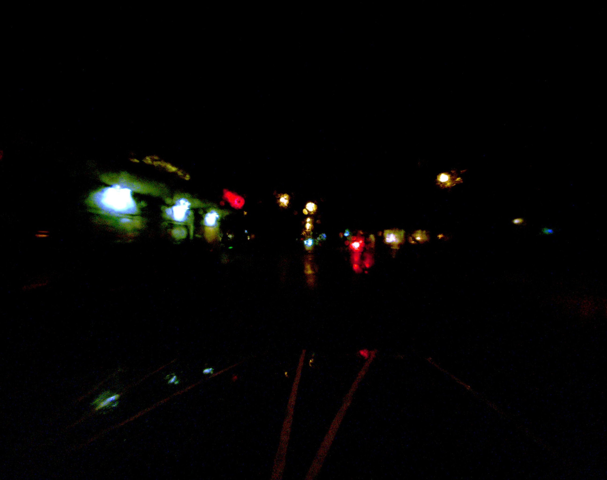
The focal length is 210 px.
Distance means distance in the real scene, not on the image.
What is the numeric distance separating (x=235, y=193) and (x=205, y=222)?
2441 cm

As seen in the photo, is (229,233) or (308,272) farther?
(229,233)

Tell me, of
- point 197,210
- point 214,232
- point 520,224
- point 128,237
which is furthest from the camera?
point 214,232

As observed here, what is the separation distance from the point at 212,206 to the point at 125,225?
4.64 metres

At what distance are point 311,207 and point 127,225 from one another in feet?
139

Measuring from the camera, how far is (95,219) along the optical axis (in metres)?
7.27

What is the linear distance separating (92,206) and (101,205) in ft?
0.97

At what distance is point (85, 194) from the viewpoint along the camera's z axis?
6.96m

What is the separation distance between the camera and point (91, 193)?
7178 millimetres

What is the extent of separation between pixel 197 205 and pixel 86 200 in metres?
5.16

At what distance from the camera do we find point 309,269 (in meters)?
11.7

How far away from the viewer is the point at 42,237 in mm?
6010

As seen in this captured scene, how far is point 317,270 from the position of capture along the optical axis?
11124 millimetres

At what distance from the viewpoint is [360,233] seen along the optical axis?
3770 cm

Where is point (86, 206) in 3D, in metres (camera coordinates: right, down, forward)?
(-7.16, -1.18, 6.99)

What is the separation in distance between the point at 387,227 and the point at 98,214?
31.4 m

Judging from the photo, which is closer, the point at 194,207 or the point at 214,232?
the point at 194,207

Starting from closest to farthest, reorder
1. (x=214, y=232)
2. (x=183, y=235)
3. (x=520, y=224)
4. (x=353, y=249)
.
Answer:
(x=520, y=224) < (x=183, y=235) < (x=214, y=232) < (x=353, y=249)

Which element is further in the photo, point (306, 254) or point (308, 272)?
point (306, 254)

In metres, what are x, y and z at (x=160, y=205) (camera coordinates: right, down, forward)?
(-7.10, -1.81, 10.46)

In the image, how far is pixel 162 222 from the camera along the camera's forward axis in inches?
421

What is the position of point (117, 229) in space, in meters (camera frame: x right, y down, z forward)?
(-7.13, -0.49, 8.14)

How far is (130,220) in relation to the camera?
8.68 m
